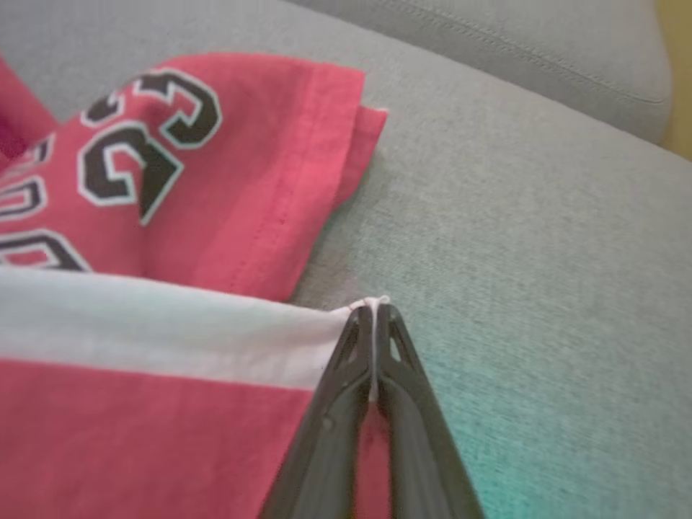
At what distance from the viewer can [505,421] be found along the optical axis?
0.106 meters

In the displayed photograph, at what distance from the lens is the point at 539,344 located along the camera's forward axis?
0.122 metres

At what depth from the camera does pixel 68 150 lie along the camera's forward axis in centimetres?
8.0

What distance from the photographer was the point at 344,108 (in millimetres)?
124

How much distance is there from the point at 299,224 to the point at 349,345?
4.2 cm

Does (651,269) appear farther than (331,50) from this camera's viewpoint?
No

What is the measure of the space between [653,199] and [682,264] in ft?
0.148

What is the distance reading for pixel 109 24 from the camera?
17.8 centimetres

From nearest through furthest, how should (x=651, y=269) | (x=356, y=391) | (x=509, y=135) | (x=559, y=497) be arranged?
(x=356, y=391) < (x=559, y=497) < (x=651, y=269) < (x=509, y=135)

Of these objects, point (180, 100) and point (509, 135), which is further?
point (509, 135)

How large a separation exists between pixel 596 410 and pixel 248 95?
0.151 meters

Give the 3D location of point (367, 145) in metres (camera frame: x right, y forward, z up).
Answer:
(0.008, 0.138, 0.043)

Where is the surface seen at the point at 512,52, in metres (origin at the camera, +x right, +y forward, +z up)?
(0.158, 0.337, 0.196)

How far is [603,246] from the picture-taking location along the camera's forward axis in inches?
6.10

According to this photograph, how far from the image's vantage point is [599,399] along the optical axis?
11.5 cm

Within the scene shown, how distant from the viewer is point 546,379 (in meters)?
0.115

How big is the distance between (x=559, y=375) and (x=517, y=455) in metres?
0.034

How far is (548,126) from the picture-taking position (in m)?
0.206

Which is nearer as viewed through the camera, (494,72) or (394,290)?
(394,290)

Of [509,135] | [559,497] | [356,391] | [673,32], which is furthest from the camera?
[673,32]

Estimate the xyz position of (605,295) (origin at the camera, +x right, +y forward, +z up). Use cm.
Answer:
(10.8, 13.9, -1.5)

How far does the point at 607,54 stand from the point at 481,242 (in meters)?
0.344

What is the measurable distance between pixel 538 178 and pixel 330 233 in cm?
11.3
